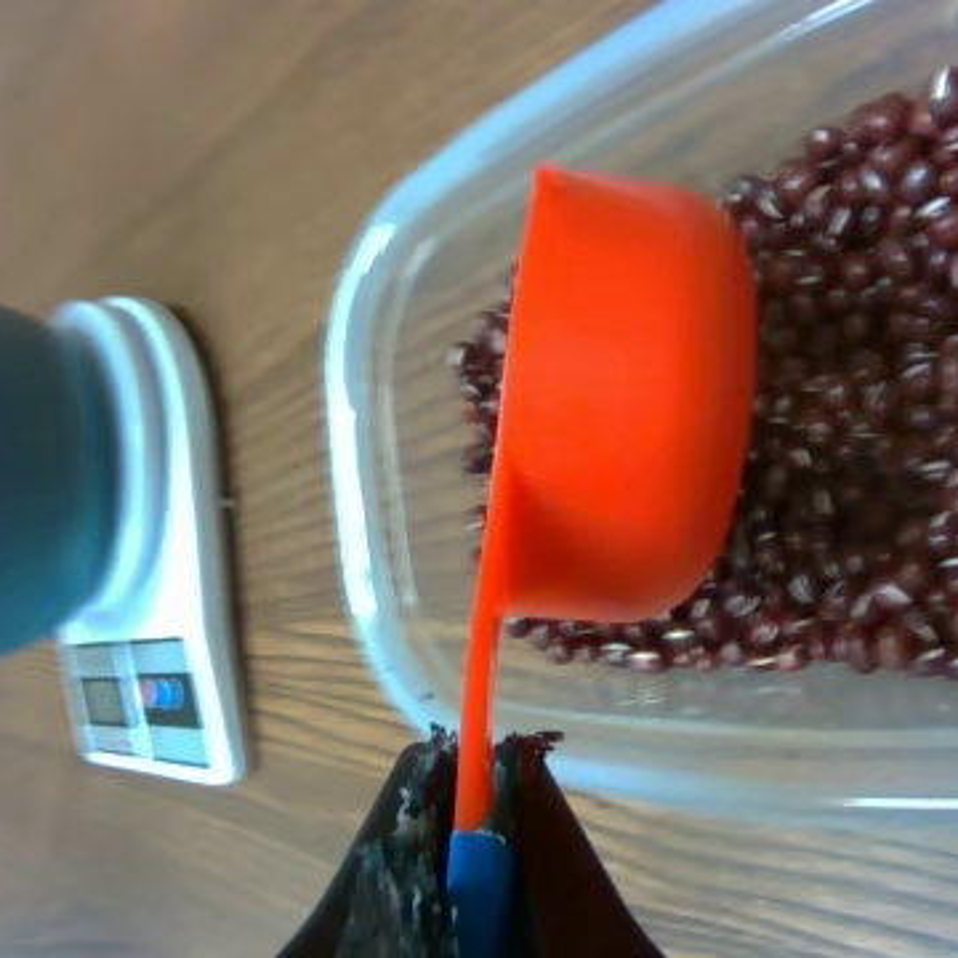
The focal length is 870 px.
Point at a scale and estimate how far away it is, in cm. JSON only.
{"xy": [150, 666], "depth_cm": 38.1}
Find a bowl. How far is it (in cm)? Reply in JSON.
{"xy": [682, 105], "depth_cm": 13.8}
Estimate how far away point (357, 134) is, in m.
0.31
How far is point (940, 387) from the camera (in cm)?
13.9
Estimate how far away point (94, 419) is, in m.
0.35
